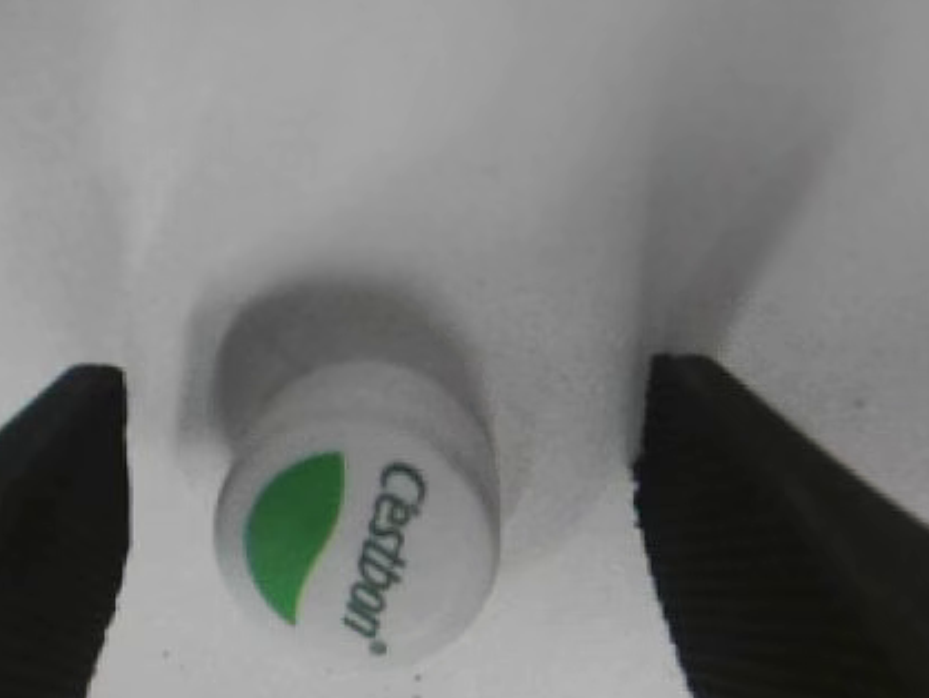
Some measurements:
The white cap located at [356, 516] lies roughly 1.1 cm from the fingertips.
